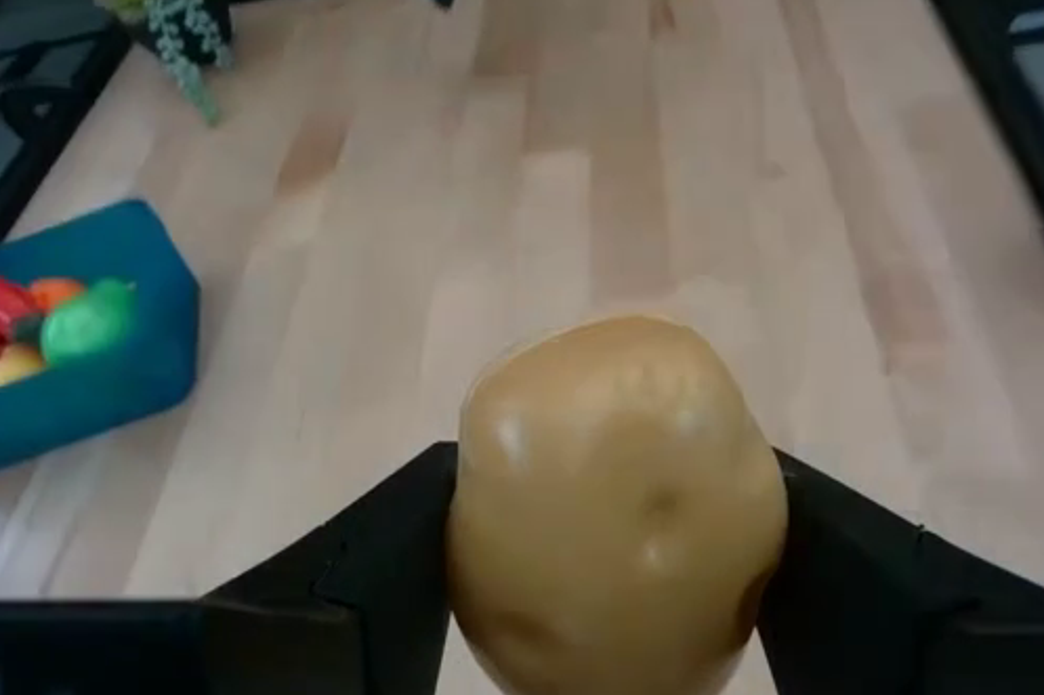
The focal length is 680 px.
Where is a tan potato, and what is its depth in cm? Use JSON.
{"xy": [618, 519], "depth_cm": 7.2}
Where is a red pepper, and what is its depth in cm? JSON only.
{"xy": [1, 299], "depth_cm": 36.5}
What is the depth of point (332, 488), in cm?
32.7
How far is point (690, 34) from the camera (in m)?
0.494
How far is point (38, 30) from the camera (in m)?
2.645
